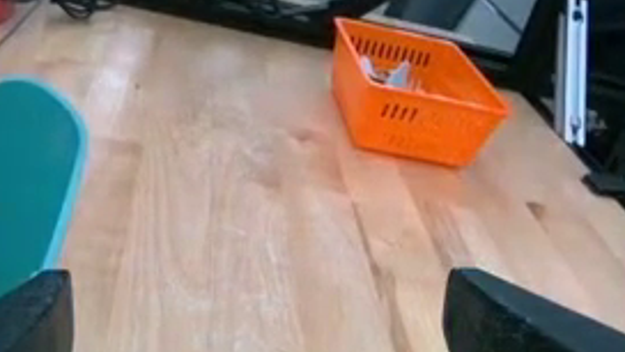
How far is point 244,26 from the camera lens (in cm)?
72.9

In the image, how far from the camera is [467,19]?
50.70 inches

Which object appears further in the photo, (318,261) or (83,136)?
(318,261)

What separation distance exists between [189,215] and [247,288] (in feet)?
0.213

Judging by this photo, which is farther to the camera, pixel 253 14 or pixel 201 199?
pixel 253 14

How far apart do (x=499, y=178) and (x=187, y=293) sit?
31.2 centimetres

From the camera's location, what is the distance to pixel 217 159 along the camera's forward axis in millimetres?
488

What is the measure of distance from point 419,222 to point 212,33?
30.4cm

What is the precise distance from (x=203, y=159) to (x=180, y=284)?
13.4 centimetres

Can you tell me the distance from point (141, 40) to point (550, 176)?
13.87 inches

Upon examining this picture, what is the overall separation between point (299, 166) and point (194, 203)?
10.0cm

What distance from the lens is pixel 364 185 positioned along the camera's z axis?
51.6 cm

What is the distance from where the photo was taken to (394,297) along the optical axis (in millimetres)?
411

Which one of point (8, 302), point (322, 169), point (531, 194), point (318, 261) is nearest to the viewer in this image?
point (8, 302)

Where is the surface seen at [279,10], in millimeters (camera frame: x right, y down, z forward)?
(-35, -165, 742)

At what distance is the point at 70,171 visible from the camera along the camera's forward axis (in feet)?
0.686

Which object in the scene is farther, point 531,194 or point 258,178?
point 531,194

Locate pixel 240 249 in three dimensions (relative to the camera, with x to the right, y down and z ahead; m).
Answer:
(-0.041, 0.040, 0.406)

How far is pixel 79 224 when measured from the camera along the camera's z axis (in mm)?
381

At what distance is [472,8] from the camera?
1.282 meters

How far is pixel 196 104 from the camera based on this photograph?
1.801ft

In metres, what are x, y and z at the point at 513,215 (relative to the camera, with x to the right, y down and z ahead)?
(0.135, 0.027, 0.543)

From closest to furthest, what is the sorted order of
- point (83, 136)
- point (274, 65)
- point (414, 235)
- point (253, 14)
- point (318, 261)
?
1. point (83, 136)
2. point (318, 261)
3. point (414, 235)
4. point (274, 65)
5. point (253, 14)
